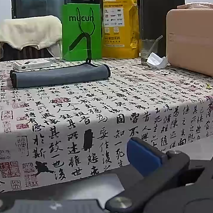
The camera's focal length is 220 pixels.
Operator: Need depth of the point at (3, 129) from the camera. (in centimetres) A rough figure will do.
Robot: 34 centimetres
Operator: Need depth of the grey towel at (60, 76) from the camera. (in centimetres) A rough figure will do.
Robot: 60 centimetres
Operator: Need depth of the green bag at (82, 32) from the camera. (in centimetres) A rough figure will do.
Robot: 96 centimetres
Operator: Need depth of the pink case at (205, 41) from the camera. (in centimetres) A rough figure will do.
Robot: 69 centimetres
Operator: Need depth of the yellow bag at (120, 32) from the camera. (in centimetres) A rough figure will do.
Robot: 102 centimetres
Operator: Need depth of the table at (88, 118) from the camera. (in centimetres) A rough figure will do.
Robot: 40 centimetres
